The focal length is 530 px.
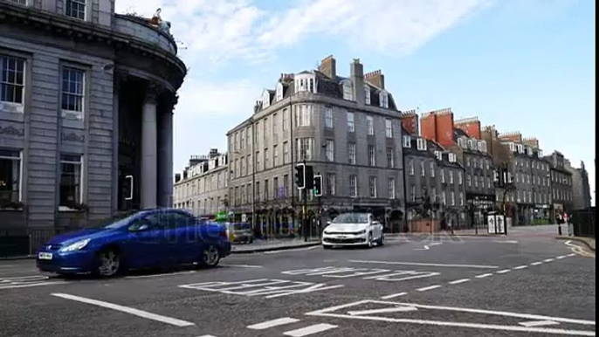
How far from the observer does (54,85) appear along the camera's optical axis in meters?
24.4

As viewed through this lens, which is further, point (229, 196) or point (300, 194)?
point (229, 196)

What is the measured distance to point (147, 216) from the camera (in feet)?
41.6

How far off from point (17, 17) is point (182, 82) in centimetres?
1280

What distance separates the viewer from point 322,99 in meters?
54.8

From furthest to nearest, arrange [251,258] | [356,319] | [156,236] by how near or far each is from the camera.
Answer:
1. [251,258]
2. [156,236]
3. [356,319]

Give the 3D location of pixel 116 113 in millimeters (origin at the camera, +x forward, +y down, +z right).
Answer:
(27375, -2796, -9372)

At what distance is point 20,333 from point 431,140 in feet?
236

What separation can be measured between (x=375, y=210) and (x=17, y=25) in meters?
42.4

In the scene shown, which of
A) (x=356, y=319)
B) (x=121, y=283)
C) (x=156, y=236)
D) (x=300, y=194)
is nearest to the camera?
(x=356, y=319)

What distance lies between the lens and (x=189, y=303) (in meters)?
7.88

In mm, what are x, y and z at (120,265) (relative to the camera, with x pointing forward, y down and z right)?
(11875, 2164, -3988)

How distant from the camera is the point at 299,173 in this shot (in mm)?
26922

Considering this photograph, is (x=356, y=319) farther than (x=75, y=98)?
No

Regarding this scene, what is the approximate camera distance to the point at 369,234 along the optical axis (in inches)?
889

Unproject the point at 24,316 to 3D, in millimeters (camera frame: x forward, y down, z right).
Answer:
(6891, 1909, -3542)

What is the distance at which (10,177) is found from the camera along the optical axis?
23.1 m

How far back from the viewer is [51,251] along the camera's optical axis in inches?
440

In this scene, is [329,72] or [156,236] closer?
[156,236]

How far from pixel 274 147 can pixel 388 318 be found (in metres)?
52.2

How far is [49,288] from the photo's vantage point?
9805 mm

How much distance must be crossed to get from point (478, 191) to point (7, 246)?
223 feet

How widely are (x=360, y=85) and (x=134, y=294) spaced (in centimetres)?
5239
